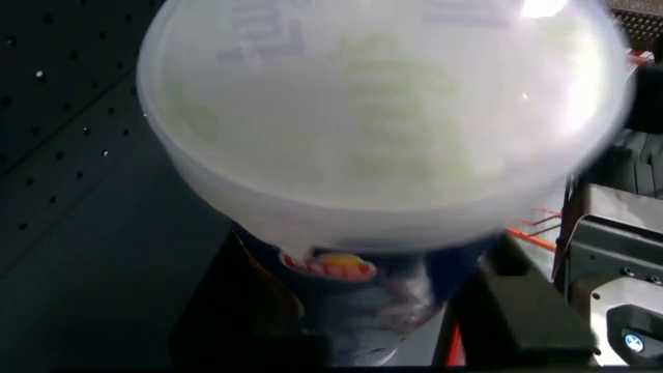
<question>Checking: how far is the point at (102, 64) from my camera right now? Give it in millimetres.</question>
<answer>252</answer>
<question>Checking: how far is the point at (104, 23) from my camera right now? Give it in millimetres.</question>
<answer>241</answer>
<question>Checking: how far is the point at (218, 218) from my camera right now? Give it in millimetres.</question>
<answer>265</answer>
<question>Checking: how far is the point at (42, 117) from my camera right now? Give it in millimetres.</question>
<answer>227</answer>
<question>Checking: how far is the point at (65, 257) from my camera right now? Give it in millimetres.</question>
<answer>235</answer>
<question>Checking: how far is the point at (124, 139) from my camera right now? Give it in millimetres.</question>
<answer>291</answer>
